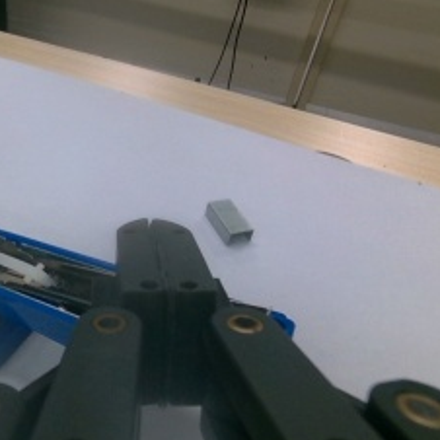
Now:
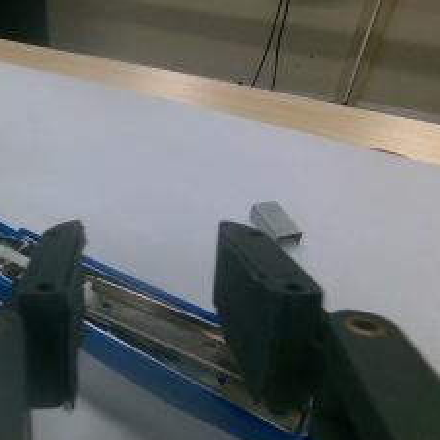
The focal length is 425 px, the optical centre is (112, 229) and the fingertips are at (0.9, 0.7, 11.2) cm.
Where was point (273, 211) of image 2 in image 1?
[227, 209]
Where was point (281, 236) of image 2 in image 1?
[233, 234]
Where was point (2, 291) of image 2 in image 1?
out of view
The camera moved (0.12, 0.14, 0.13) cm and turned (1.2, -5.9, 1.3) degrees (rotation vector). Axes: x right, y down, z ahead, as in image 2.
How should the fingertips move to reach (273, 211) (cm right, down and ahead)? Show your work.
Same point in image 1: (227, 209)
Lens distortion: small
Corrected for the turn = (227, 209) rotated by (-1.2, 5.9, -1.3) degrees = (275, 214)
Disparity in y = 214 - 211 = 3 px, too small to triangulate
Depth ≈ 19.8 cm
Right of the camera = (x - centre x) * depth / focal length = (273 - 112) * 19.8 / 425 = 7.5 cm
Down from the camera = (y - centre y) * depth / focal length = (211 - 229) * 19.8 / 425 = -0.8 cm
Offset = (right, down, depth) - fingertips = (7.5, -0.8, 19.8) - (0.9, 0.7, 11.2) = (6.6, -1.5, 8.6) cm
Would closing now pinch that exact spot? no
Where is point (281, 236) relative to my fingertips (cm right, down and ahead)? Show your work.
Same point in image 1: (233, 234)
Lens distortion: small
Corrected for the turn = (233, 234) rotated by (-1.2, 5.9, -1.3) degrees = (282, 240)
Disparity in y = 240 - 236 = 4 px, too small to triangulate
Depth ≈ 18.7 cm
Right of the camera = (x - centre x) * depth / focal length = (281 - 112) * 18.7 / 425 = 7.4 cm
Down from the camera = (y - centre y) * depth / focal length = (236 - 229) * 18.7 / 425 = 0.3 cm
Offset = (right, down, depth) - fingertips = (7.4, 0.3, 18.7) - (0.9, 0.7, 11.2) = (6.5, -0.4, 7.5) cm
Would closing now pinch that exact spot? no
